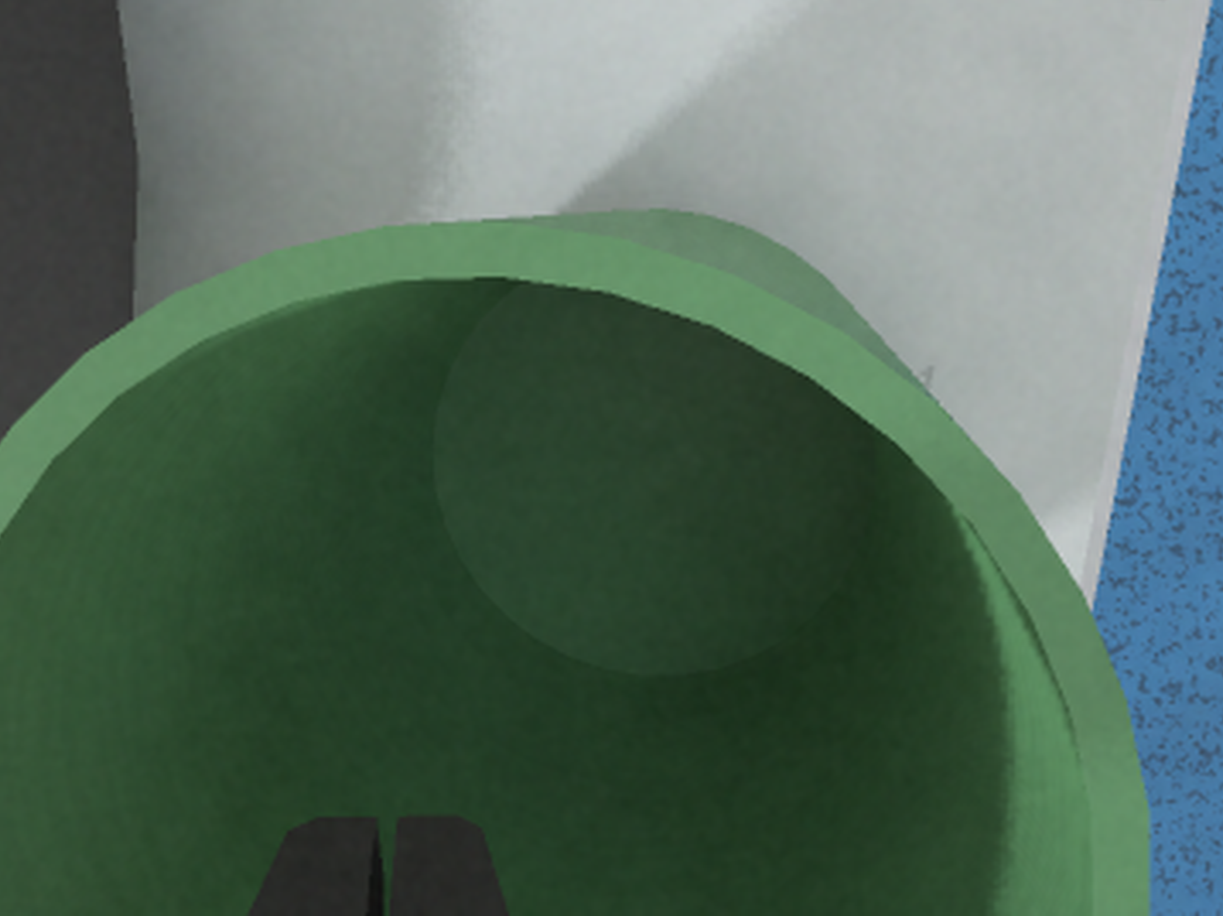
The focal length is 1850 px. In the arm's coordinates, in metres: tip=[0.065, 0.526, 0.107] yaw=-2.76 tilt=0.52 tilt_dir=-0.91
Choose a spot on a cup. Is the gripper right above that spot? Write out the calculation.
Cup: pixel (510, 603)
Going straight down, the gripper lands at: (598, 455)
Offset right in the picture ≈ -0.010 m
Offset up in the picture ≈ -0.017 m
Picture right, in the arm's axes = (cos(yaw), sin(yaw)) = (cos(-2.76), sin(-2.76)) = (-0.928, -0.372)
Picture up, in the arm's axes = (-sin(yaw), cos(yaw)) = (0.372, -0.928)
Move = offset right × picture right + offset up × picture up = -0.010 × (-0.928, -0.372) + (-0.017) × (0.372, -0.928) = (0.003, 0.019) m
Target = tip + move = (0.065, 0.526) + (0.003, 0.019) = (0.068, 0.545) m
Length of the move = √(0.003² + 0.019²) = 0.019 m
Lined up (within 0.02 m)? 0.019 < 0.02, so yes
